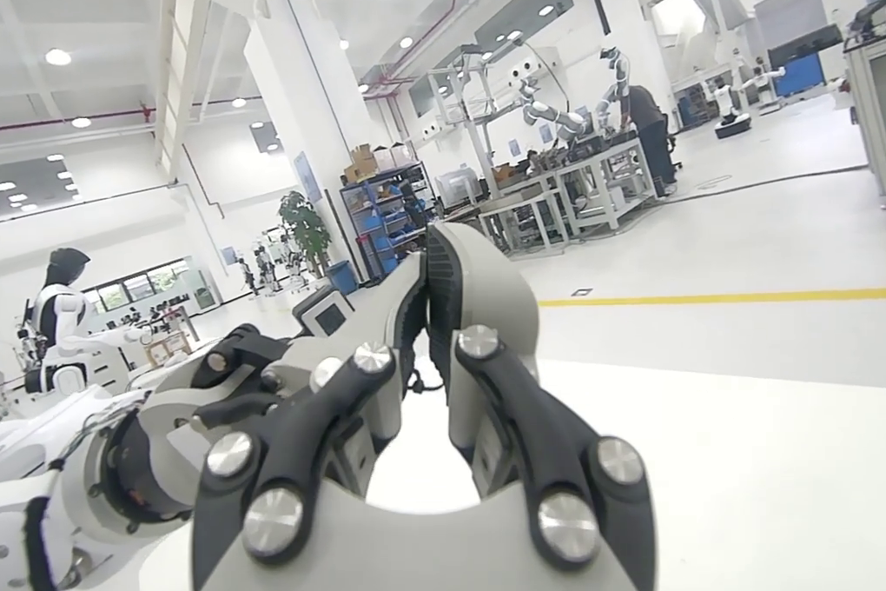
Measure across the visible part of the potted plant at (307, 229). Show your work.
Real span ≈ 97.4 cm
Edge pixels: (287, 194), (328, 264)
Span in pixels = √((328 − 287)² + (264 − 194)²) = 81 px
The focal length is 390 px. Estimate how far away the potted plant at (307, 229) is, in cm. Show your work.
Distance = focal length × real span / span in pixels = 390 × 97.4 / 81 = 469.0 cm
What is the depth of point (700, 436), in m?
0.393
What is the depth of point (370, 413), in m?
0.090
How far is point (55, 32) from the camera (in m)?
4.972
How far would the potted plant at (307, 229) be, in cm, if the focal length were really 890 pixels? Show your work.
Distance = focal length × real span / span in pixels = 890 × 97.4 / 81 = 1070.2 cm
